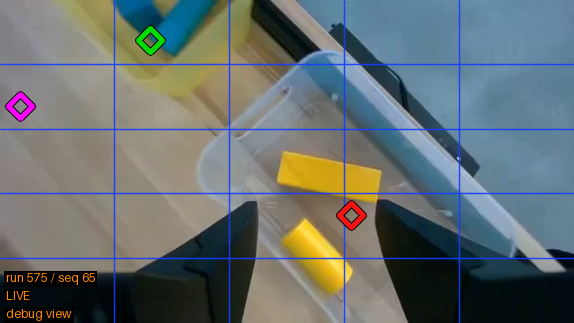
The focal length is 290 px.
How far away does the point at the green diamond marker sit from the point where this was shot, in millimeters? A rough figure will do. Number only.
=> 299
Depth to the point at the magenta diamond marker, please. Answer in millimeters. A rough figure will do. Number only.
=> 291
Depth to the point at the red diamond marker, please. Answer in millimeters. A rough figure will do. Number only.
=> 276
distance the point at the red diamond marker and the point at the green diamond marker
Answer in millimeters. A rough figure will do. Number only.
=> 271
